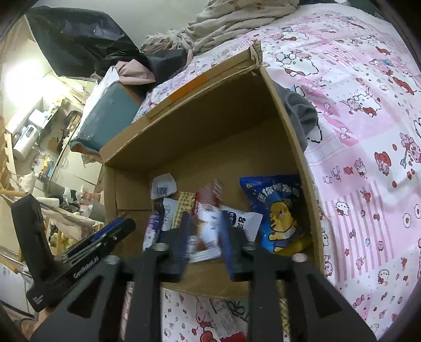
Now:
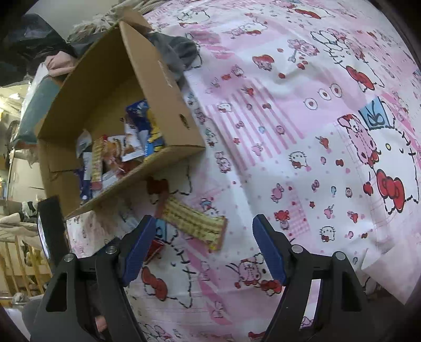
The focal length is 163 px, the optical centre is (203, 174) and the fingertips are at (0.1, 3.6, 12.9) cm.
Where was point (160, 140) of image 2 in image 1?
[284, 242]
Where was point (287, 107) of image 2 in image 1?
[390, 220]
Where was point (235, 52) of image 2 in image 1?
[357, 138]
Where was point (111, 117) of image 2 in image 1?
[210, 175]
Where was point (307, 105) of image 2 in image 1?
[404, 221]
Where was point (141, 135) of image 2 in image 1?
[253, 219]
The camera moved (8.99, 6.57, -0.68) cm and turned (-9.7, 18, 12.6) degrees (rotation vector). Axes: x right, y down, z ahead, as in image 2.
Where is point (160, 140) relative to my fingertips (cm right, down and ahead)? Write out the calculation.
Match in image 1: (284, 242)
Lens distortion: too large to triangulate
Depth ~ 17.2 cm
Right of the camera ~ -4.8 cm
Down from the camera ~ -3.8 cm
Offset = (right, down, depth) - fingertips = (-4.8, -3.8, 17.2) - (0.1, 3.6, 12.9) = (-4.9, -7.4, 4.3) cm
Between the fingers? no
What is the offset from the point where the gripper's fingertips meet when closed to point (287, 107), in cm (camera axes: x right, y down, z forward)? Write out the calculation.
Match in image 1: (390, 220)
Lens distortion: too large to triangulate
Depth ~ 15.0 cm
Right of the camera ~ 9.2 cm
Down from the camera ~ -7.4 cm
Offset = (right, down, depth) - fingertips = (9.2, -7.4, 15.0) - (0.1, 3.6, 12.9) = (9.1, -11.0, 2.1) cm
Between the fingers? no
